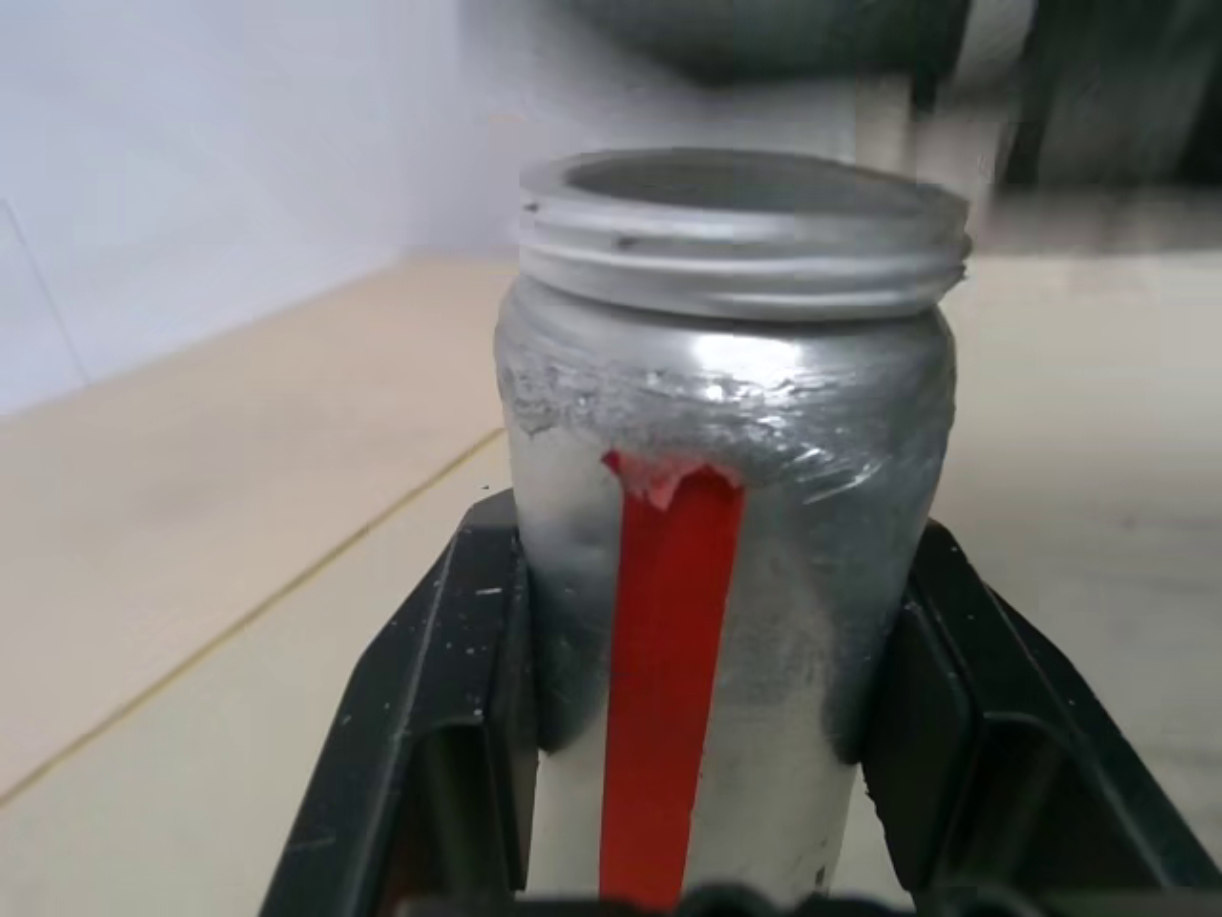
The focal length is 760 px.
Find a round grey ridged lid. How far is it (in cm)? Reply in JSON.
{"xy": [718, 234], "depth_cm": 5.3}
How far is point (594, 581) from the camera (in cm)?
6.6
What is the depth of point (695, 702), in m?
0.066
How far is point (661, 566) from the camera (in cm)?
6.1
